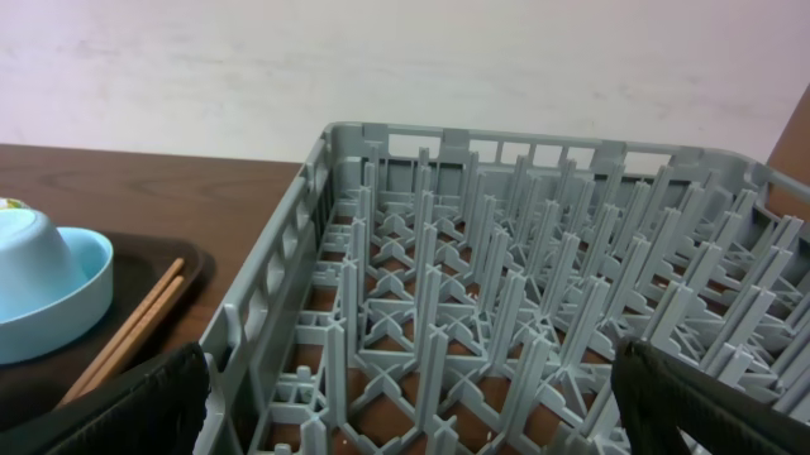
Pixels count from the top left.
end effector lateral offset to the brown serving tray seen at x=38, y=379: left by 0.242 meters
